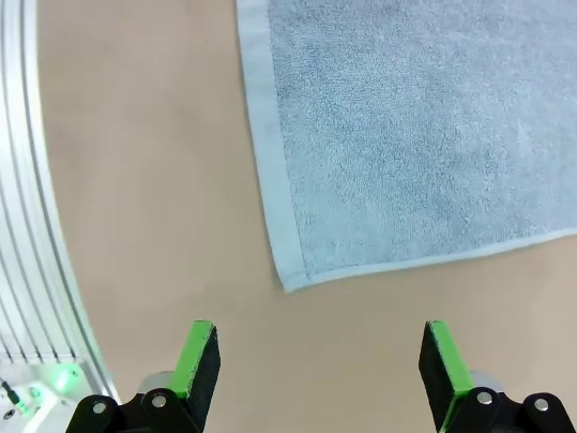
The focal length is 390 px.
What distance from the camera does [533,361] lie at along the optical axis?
29.4 centimetres

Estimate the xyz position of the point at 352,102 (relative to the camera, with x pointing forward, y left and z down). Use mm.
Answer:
(228, -39, -70)

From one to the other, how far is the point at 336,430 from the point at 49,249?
0.359 m

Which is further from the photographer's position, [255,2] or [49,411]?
[49,411]

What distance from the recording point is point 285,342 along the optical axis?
269 mm

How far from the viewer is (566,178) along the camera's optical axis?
246 mm

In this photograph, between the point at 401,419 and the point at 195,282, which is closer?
the point at 195,282

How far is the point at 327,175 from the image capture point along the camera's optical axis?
239 millimetres

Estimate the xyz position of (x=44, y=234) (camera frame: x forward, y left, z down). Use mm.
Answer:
(380, 278, 17)

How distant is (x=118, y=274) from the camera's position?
25.0cm

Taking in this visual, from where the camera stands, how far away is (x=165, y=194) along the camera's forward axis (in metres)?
0.237

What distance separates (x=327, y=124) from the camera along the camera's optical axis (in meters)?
0.231

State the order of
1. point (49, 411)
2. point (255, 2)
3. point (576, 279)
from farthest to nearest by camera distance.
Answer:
point (49, 411)
point (576, 279)
point (255, 2)

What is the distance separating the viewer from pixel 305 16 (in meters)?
0.213

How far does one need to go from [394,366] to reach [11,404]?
1.630 feet

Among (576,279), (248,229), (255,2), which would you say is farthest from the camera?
(576,279)

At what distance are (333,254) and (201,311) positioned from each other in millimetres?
99

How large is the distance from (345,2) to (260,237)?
6.20 inches

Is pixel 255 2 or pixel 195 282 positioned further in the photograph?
pixel 195 282

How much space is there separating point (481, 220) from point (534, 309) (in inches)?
4.24

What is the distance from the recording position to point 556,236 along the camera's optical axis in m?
0.260

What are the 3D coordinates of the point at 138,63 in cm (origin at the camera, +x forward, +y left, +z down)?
(21.5, 9.3, -9.4)

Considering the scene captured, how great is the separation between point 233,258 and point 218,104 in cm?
9.8
